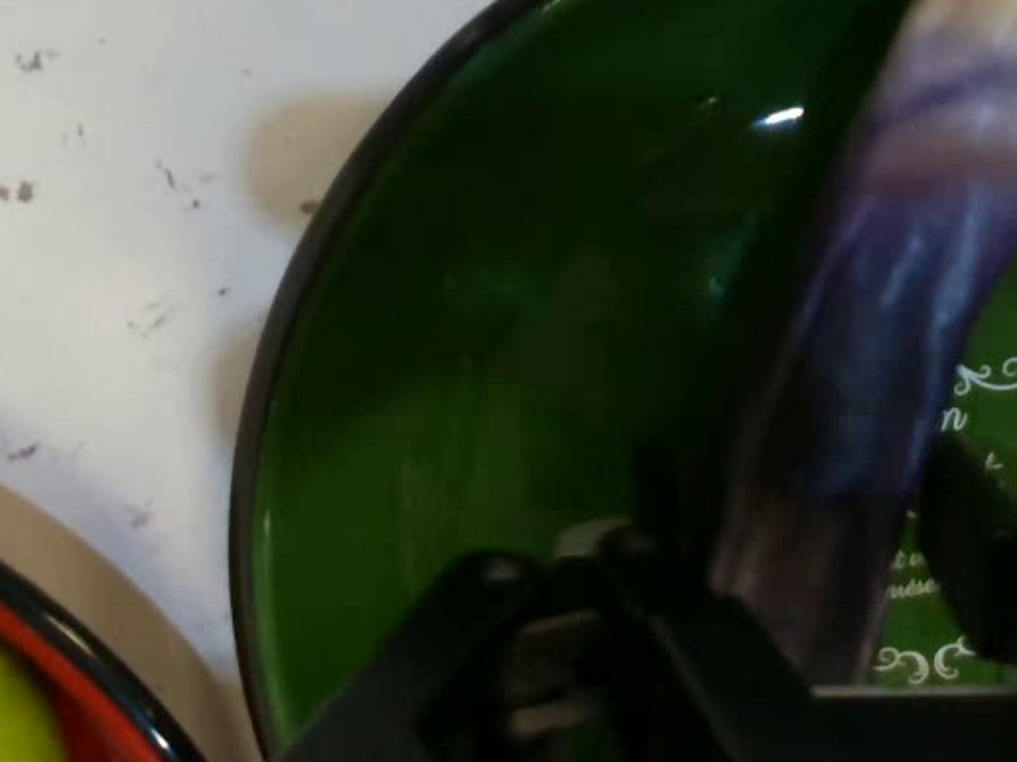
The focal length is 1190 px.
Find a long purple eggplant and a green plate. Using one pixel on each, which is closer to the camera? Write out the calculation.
Long purple eggplant: at (974, 101), depth ≈ 17.7 cm
Green plate: at (537, 268), depth ≈ 21.9 cm
Comparison: 17.7 < 21.9
Closer to the camera: long purple eggplant
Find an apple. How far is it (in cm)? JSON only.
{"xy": [2, 713], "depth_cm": 19.3}
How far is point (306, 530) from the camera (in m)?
0.20
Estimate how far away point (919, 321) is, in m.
0.18
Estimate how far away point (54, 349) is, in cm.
22.7
